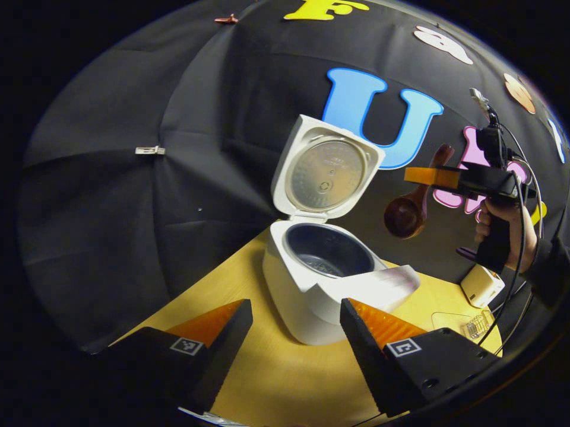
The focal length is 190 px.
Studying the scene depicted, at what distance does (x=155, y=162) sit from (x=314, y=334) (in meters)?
0.67

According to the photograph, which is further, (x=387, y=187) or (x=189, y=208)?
(x=189, y=208)

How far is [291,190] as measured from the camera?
0.41 metres

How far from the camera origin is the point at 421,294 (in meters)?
0.48

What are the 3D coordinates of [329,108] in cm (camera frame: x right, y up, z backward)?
(11.7, 32.7, -43.8)

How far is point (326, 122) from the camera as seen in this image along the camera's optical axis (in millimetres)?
462

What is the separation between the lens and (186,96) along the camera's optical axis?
445 millimetres

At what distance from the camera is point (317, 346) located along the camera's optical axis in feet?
0.90

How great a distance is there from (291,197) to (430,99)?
19.74 inches

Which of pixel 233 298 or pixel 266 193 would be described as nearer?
pixel 233 298

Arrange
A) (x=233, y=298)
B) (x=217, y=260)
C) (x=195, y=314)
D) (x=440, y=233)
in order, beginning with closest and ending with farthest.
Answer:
(x=195, y=314) < (x=233, y=298) < (x=440, y=233) < (x=217, y=260)

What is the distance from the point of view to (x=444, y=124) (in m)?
0.33

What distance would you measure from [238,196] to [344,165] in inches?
17.24

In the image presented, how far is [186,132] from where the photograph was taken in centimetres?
52.1

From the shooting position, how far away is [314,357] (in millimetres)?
246

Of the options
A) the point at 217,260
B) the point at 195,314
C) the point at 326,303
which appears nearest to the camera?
the point at 326,303

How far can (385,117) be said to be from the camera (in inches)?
15.59

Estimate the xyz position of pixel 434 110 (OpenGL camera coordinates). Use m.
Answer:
(0.395, 0.326, -0.320)

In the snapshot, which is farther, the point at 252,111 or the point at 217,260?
the point at 217,260

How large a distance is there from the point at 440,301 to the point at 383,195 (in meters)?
0.51

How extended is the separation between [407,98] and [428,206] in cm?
37.6

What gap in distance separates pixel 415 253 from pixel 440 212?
21.8 centimetres

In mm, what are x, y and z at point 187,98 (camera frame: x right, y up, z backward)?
(-324, 425, -453)
